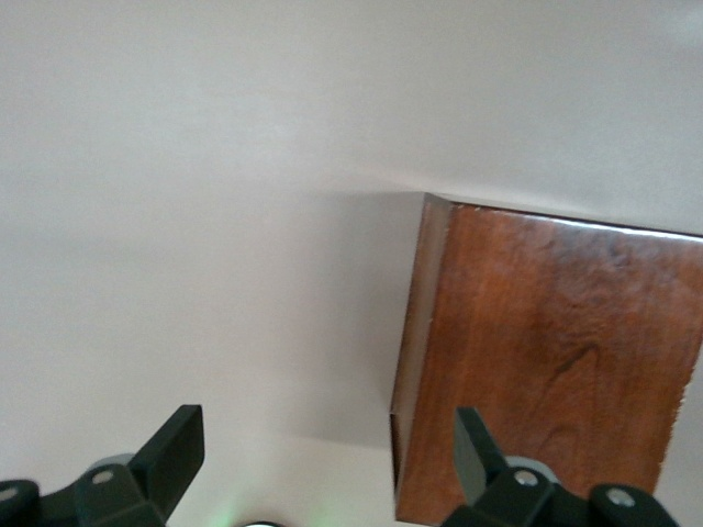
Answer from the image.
1. In this image, is the block less than 5 inches from the tips of the fingers? Return JSON.
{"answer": false}
